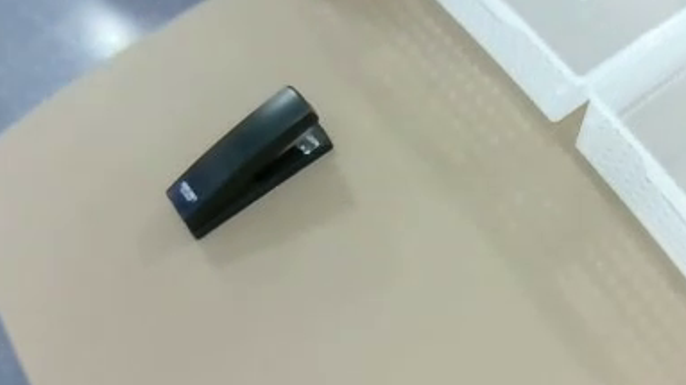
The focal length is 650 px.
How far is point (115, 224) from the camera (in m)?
0.452
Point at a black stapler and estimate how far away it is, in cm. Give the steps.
Position in the image: (280, 138)
Edges: (175, 208), (316, 113)
Span in pixels = sqrt((316 - 175)^2 + (208 - 113)^2) = 170 px
True span: about 11.3 cm
Distance = focal length * true span / span in pixels = 650 * 11.3 / 170 = 43.2 cm
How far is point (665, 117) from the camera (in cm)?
47.6
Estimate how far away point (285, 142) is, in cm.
42.1
